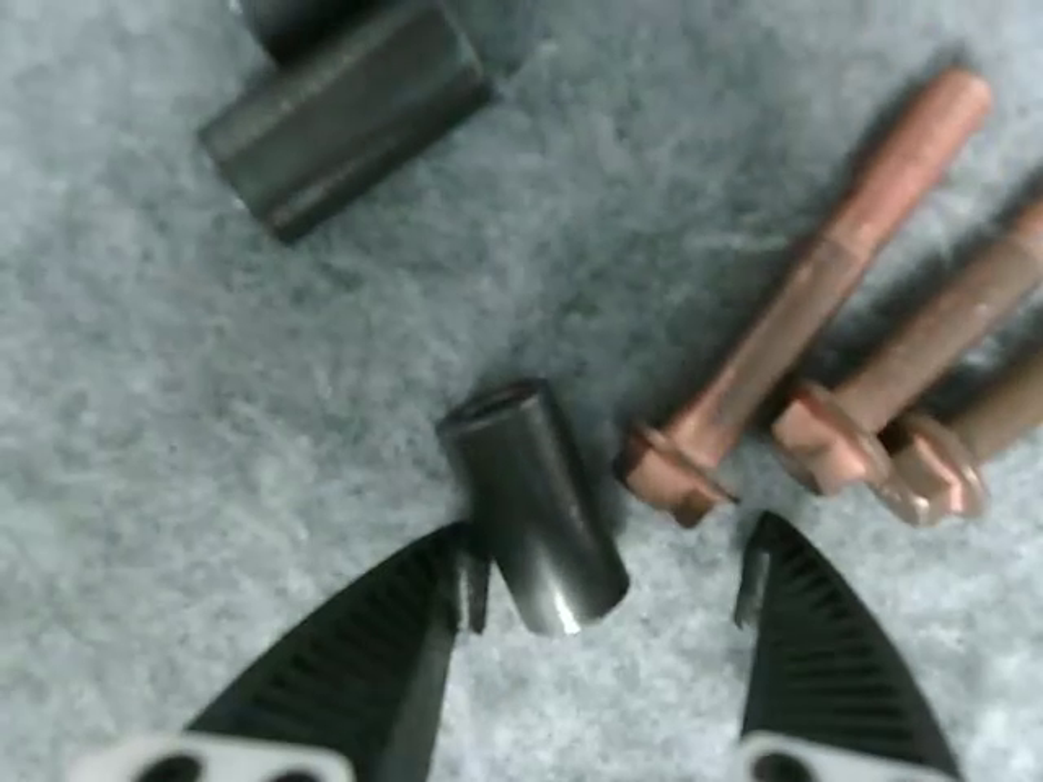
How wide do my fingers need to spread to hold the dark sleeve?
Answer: 18 millimeters
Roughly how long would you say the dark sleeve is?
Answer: 37 millimeters
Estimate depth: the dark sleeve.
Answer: 104 millimeters
